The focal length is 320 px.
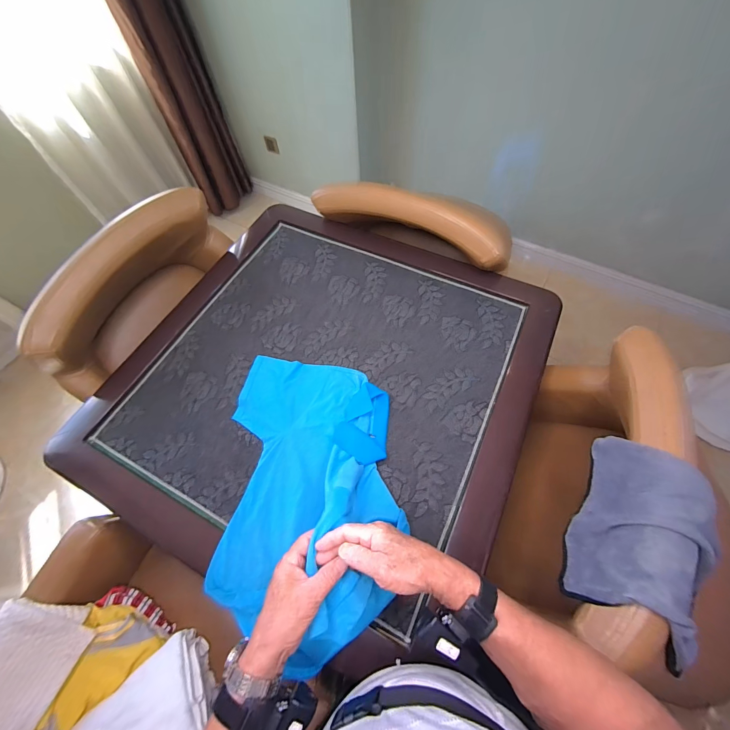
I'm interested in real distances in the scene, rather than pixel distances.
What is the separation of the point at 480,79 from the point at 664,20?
0.655 meters

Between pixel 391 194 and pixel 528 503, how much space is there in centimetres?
91.5

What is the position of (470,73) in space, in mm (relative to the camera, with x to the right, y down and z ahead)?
(496, -1373, 1524)

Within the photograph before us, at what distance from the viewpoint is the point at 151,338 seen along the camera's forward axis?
34.50 inches

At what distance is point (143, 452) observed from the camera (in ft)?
2.355

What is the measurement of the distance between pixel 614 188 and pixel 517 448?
154.0 centimetres

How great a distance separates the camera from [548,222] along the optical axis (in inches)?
69.49

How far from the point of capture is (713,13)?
42.84 inches

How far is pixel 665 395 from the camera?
51.1 cm

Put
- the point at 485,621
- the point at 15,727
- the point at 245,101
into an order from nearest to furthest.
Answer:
the point at 485,621
the point at 15,727
the point at 245,101

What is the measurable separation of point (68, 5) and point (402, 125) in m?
1.516

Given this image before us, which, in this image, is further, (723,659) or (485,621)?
(723,659)

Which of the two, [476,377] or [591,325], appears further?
[591,325]

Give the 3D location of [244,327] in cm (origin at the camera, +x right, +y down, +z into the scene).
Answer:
(-32.4, -10.0, 86.8)

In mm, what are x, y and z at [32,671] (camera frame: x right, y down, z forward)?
(-644, 595, 628)

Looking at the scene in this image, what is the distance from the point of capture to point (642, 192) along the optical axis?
4.798 feet

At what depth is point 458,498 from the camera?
641 millimetres

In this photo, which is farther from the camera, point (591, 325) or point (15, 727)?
point (591, 325)

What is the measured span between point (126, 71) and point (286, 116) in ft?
2.494

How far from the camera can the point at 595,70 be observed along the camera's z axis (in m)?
1.323

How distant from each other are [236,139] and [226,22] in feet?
1.760

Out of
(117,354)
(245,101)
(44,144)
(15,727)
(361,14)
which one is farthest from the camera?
(245,101)

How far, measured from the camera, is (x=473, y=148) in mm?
1773
